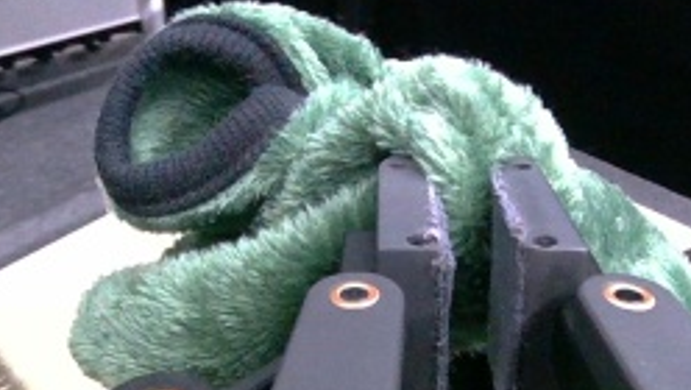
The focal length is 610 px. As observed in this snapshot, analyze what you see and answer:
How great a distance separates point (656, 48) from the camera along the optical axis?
4.016 ft

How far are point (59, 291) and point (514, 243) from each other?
48.5 centimetres

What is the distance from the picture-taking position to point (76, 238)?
1.772 ft

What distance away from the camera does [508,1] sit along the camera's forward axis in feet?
4.704

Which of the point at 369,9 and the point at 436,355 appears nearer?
the point at 436,355

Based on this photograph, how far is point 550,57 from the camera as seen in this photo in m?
1.411

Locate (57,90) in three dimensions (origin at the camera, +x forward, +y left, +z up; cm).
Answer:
(197.1, 90.1, 33.2)

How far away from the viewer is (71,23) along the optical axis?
1.748m

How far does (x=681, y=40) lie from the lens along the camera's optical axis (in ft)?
3.871

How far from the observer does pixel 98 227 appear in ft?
1.815

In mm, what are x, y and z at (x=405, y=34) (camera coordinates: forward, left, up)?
(1718, -175, 464)

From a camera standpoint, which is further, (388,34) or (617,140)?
(388,34)

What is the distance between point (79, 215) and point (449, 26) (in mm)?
1053

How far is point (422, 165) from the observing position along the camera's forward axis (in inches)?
4.15

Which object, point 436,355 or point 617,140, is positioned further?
point 617,140

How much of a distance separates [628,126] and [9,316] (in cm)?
127.0

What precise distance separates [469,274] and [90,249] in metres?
0.487

